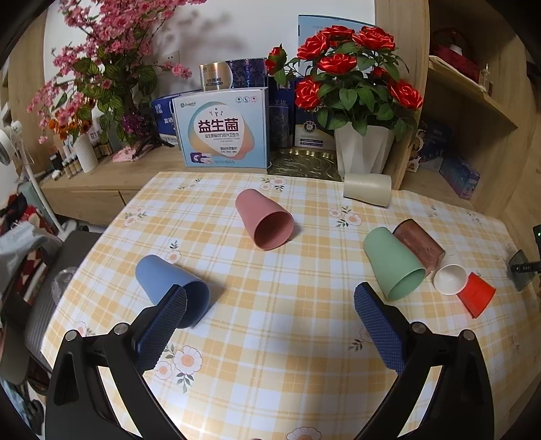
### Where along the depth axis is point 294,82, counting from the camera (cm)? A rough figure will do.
From the lens, point 294,82 is about 53 cm away.

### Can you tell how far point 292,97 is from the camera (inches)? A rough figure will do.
In this image, the depth of point 292,97 is roughly 23 in.

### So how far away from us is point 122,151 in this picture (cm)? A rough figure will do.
Point 122,151 has a depth from the camera of 76 cm.

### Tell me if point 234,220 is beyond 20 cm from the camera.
Yes

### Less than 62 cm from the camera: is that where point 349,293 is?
Yes

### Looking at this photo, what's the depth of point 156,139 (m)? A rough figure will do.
The distance from the camera to point 156,139 is 0.77 m.

